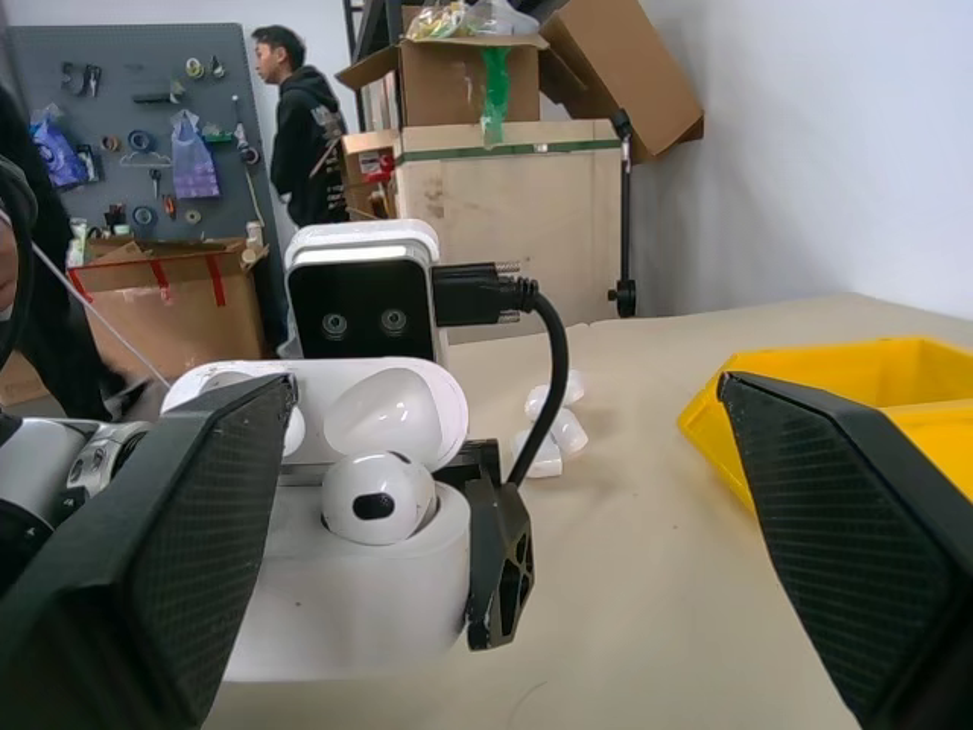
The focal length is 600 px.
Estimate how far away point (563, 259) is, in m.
1.027
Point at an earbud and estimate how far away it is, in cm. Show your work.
Location: (376, 495)
Edges: (323, 498), (434, 498)
Size in the image = 434 − 323 = 111 px
Real size ≈ 2.2 cm
Distance = focal length × real size ÷ size in the image = 600 × 2.2 ÷ 111 = 11.9 cm
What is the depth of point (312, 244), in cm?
17.4
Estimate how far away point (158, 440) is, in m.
0.071
